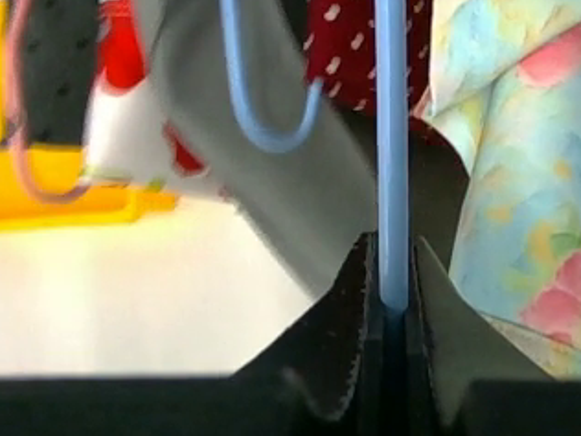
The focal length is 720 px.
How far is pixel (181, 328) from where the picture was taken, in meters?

0.686 m, roughly.

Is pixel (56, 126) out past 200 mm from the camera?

yes

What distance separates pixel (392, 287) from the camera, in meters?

Its depth is about 0.109 m.

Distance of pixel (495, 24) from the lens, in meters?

Looks like 0.183 m.

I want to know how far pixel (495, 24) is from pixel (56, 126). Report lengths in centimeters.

That's roughly 22.0 cm.

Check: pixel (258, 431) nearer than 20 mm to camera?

no

